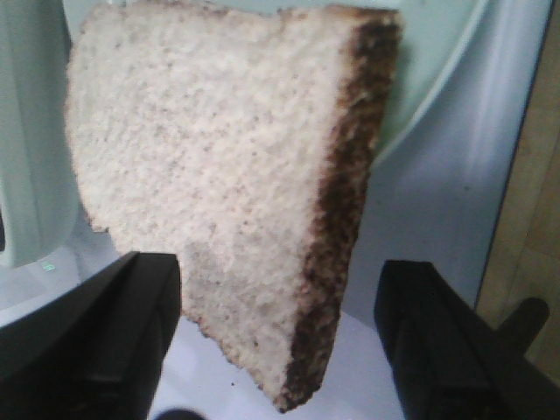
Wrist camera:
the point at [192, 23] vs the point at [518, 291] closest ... the point at [192, 23]
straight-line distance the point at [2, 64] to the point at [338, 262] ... 17 centimetres
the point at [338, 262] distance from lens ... 11 centimetres
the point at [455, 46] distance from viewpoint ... 10 centimetres
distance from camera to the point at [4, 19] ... 18 centimetres
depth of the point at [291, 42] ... 10 centimetres
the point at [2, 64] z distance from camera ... 19 centimetres
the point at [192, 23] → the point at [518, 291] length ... 89 centimetres
